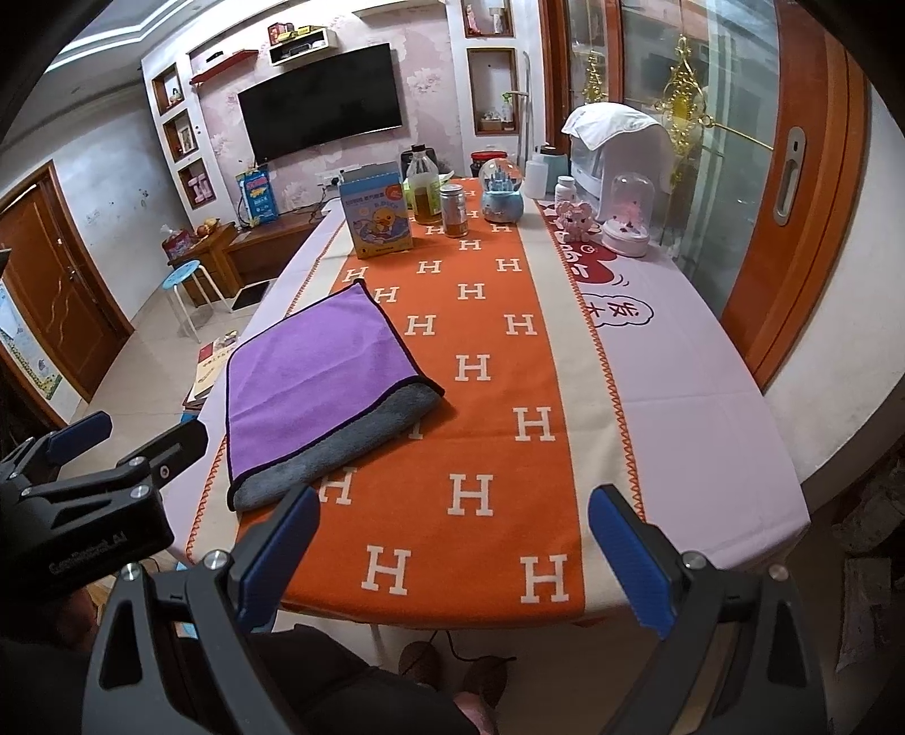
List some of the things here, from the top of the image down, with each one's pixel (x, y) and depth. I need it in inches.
1. clear plastic bottle: [422, 174]; 26.4 in
2. snow globe: [500, 180]; 26.8 in
3. blue cartoon box: [371, 197]; 23.1 in
4. silver can: [453, 213]; 26.2 in
5. pink elephant figurine: [576, 220]; 24.9 in
6. snow globe: [625, 227]; 23.9 in
7. blue stool: [188, 269]; 65.6 in
8. purple cloth: [322, 367]; 18.9 in
9. orange table runner: [473, 516]; 12.8 in

